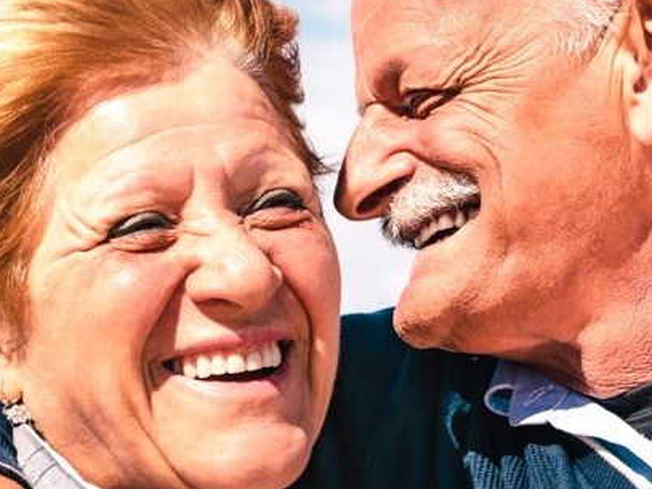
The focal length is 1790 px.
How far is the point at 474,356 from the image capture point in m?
3.47

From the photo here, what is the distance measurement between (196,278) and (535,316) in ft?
2.75

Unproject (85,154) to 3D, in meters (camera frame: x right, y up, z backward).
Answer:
(-0.34, 0.13, -2.67)

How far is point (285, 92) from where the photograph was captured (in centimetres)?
297

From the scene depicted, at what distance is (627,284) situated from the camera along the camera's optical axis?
329 centimetres

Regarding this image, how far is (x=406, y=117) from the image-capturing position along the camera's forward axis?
349 centimetres

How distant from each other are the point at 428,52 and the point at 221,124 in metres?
0.77

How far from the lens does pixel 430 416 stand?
10.9ft

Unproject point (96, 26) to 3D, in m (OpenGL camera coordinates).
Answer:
(-0.33, 0.31, -2.70)

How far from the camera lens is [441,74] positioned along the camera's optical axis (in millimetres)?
3394

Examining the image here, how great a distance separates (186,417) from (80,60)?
54 cm

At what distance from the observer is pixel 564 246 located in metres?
3.27

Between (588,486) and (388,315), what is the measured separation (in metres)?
0.82

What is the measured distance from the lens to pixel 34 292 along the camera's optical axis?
2.69 m

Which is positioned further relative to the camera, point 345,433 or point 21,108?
point 345,433

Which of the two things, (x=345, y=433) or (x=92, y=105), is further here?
(x=345, y=433)

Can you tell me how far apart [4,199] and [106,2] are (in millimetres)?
327

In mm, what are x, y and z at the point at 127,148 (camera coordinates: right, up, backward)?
(-284, 137, -2670)

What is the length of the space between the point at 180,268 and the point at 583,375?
3.08 feet

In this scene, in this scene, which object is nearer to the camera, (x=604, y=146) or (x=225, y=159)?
(x=225, y=159)

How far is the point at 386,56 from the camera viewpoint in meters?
3.49
